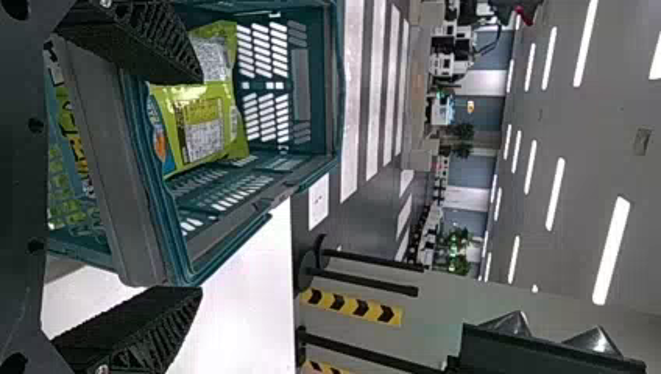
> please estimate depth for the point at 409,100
approximately 651.0 centimeters
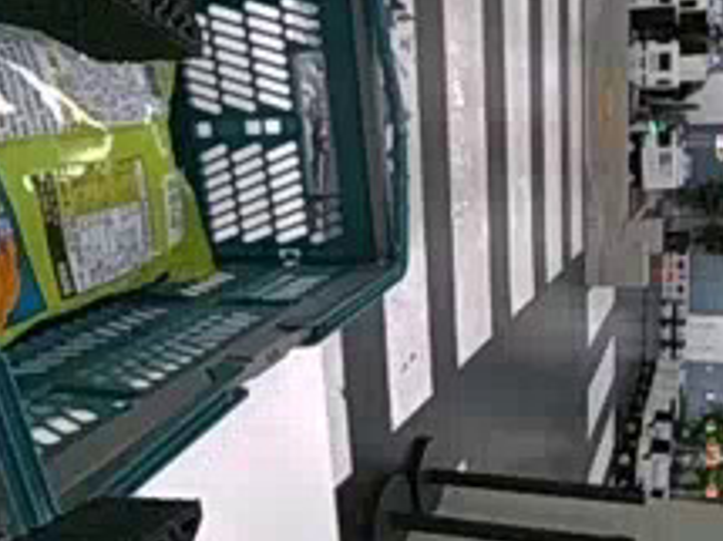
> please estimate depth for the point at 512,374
approximately 423.9 centimeters
